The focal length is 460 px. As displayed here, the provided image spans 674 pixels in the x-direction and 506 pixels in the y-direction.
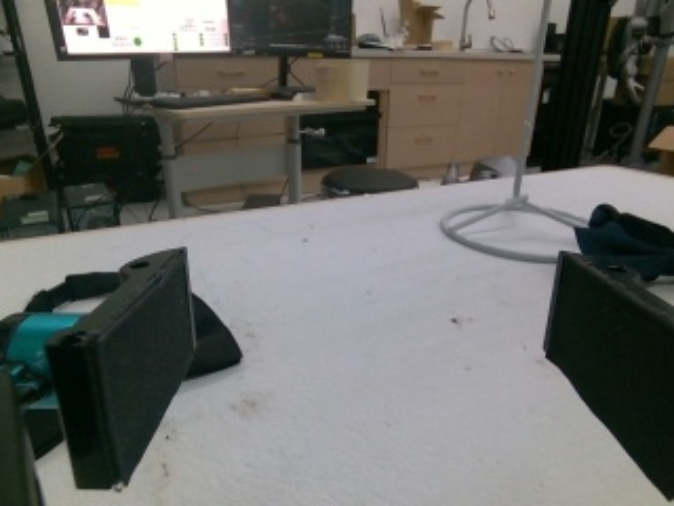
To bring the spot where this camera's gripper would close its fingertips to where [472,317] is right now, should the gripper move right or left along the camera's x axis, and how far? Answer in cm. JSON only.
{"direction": "right", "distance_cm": 7.1}

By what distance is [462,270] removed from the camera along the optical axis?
1.057ft

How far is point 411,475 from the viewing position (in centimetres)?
16.2

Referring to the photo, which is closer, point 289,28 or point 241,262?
point 241,262

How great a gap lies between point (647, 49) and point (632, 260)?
11.244ft

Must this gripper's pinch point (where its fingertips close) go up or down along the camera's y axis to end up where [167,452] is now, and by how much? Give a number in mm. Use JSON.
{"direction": "down", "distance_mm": 67}

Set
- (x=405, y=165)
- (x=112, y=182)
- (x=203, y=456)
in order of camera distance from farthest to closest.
(x=405, y=165)
(x=112, y=182)
(x=203, y=456)

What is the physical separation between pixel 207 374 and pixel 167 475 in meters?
0.057

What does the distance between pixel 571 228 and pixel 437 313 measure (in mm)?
214

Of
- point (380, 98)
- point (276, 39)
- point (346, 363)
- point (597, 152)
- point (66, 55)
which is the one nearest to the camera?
point (346, 363)

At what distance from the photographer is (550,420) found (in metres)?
0.188

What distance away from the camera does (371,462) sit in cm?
16.7

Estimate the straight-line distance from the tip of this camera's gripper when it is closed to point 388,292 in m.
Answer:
0.180

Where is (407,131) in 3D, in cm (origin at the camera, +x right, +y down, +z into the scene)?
(45.2, -77.8, 295.1)

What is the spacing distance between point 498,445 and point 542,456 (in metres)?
0.016

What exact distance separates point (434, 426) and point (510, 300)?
0.417 ft

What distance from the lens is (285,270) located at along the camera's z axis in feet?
1.044

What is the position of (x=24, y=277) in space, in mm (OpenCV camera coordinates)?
(-213, 16, 303)

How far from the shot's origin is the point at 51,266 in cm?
32.0

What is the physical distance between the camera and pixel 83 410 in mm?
63

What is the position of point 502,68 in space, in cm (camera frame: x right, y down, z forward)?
(109.3, -122.1, 304.4)

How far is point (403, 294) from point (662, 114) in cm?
368.2

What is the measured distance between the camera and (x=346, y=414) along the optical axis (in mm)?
190

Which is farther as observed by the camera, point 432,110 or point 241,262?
point 432,110

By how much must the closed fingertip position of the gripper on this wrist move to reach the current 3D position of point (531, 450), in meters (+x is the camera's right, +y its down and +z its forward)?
(0.067, 0.067, 0.060)

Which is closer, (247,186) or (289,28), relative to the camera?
(289,28)

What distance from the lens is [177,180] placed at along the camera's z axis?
1.798 meters
